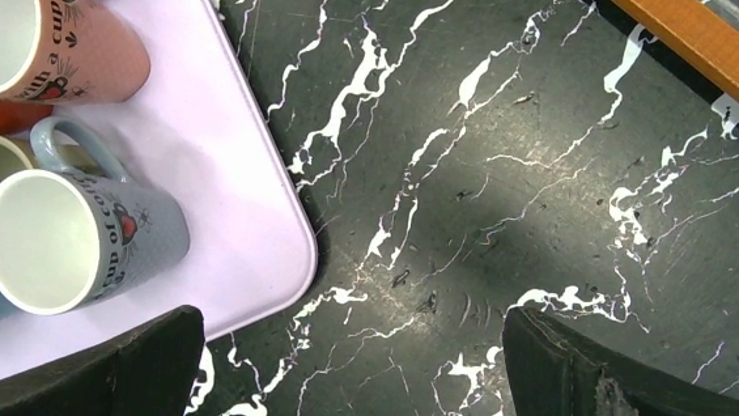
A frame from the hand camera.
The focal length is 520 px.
The gripper's remaining advance to be level with the pink cup seen at (x=41, y=42) is 0.139 meters.
The camera sees the blue-grey cup seen at (x=72, y=238) at a depth of 0.239 meters.
Seen from the wrist camera, the pink cup seen at (x=41, y=42) is offset from the fingertips by 0.141 meters left.
